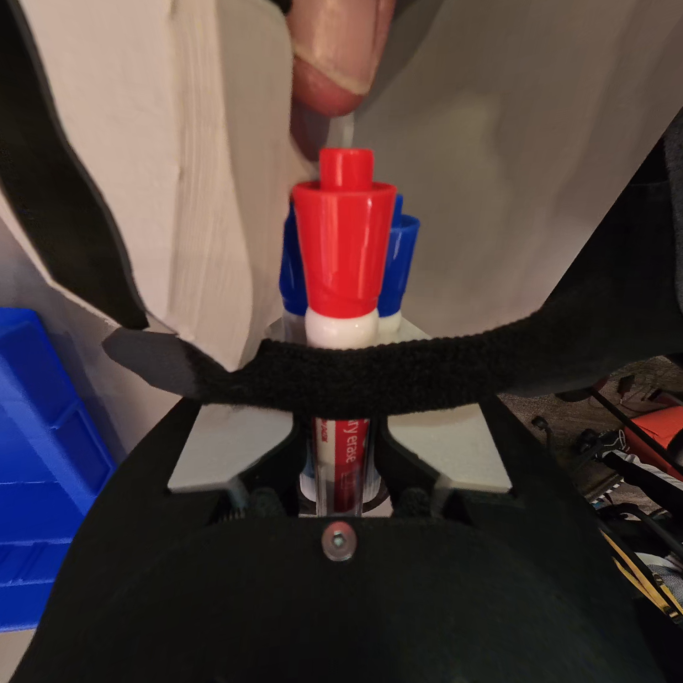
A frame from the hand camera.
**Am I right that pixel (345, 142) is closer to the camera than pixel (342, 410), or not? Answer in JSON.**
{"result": false}

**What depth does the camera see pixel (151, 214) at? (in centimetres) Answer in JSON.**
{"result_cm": 4}

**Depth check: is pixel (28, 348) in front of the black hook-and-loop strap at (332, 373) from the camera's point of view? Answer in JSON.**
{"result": false}

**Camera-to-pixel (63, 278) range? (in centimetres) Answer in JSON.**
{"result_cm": 6}

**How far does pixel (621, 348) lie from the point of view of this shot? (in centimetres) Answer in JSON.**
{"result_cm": 29}

